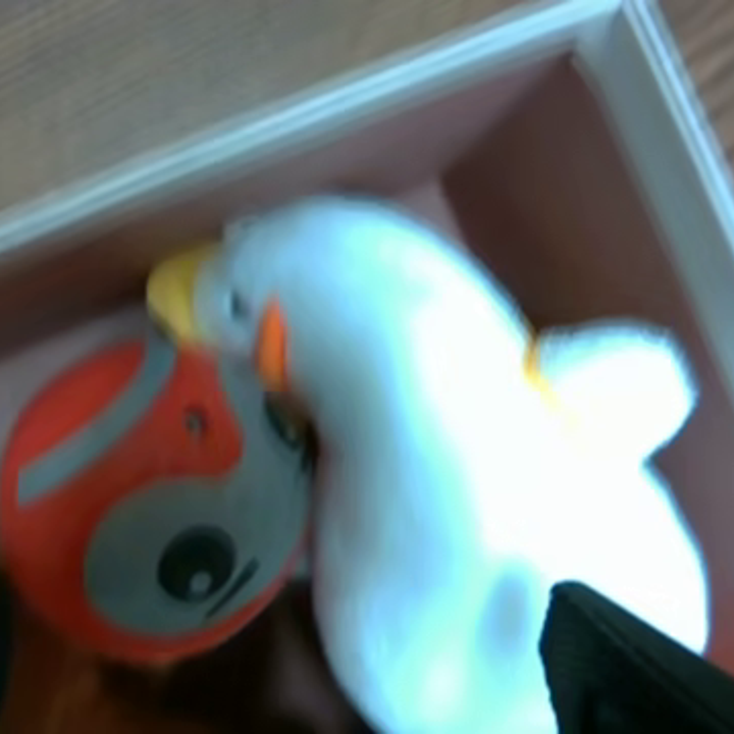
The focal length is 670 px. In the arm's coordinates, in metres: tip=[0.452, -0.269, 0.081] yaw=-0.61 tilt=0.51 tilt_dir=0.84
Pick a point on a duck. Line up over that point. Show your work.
Duck: at (494, 425)
Spot straight below the gripper: (265, 549)
Error right in the picture ≈ 0.039 m
Error up in the picture ≈ 0.025 m
Picture right, in the arm's axes = (cos(yaw), sin(yaw)) = (cos(-0.61), sin(-0.61)) = (0.820, -0.573)
Picture up, in the arm's axes = (-sin(yaw), cos(yaw)) = (0.573, 0.820)
Move = error right · picture right + error up · picture up = 0.039 · (0.820, -0.573) + 0.025 · (0.573, 0.820) = (0.046, -0.002) m
Target = tip + move = (0.452, -0.269) + (0.046, -0.002) = (0.498, -0.271) m
Length of the move = √(0.046² + (-0.002)²) = 0.046 m
Lined up to begin with (within 0.02 m)? 0.046 ≥ 0.02, so no
